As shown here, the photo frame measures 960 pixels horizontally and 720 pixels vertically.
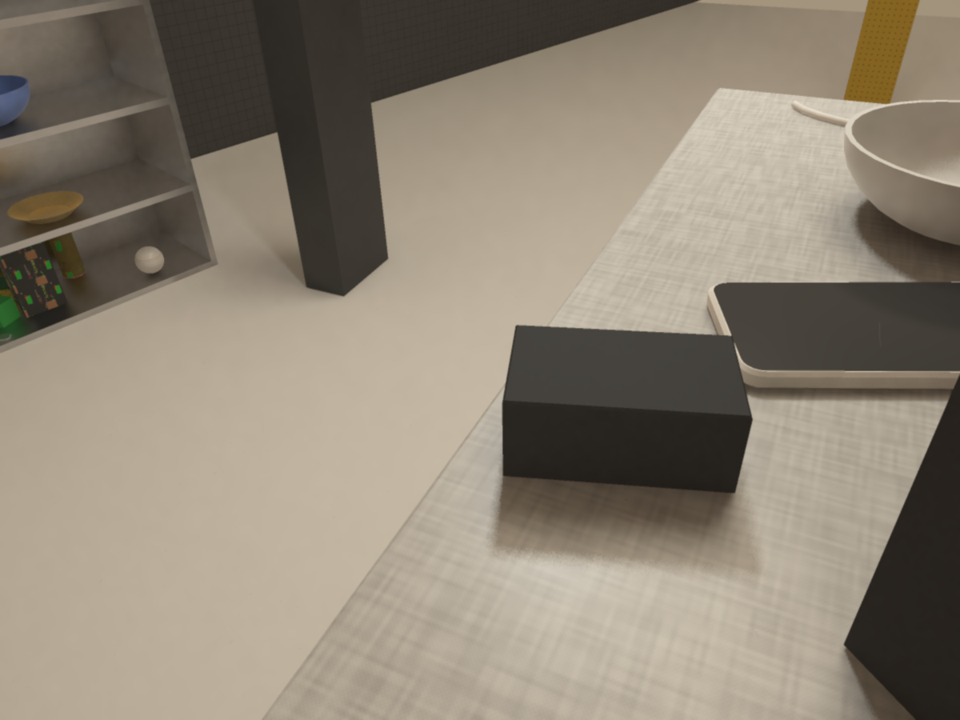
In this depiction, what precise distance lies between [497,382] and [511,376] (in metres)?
1.271

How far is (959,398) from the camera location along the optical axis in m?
0.148

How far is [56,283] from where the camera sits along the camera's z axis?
1751 millimetres

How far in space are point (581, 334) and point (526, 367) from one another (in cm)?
2.7

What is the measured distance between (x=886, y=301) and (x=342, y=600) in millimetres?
944

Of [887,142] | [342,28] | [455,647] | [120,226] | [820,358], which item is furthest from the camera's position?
[120,226]

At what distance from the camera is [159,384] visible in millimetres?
1542

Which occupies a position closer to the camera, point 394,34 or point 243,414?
point 243,414

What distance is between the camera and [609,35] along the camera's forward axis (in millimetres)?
3849

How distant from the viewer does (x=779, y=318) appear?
312mm

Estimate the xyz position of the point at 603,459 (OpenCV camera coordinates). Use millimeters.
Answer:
(40, 32, 243)

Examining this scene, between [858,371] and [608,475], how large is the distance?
0.111m

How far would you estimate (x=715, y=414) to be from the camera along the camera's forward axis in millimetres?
227

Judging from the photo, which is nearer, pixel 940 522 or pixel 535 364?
pixel 940 522

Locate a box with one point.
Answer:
(625, 408)

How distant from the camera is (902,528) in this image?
0.558 ft

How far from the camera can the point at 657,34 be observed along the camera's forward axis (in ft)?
12.579

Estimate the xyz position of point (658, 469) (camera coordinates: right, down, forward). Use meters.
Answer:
(0.057, 0.035, 0.242)
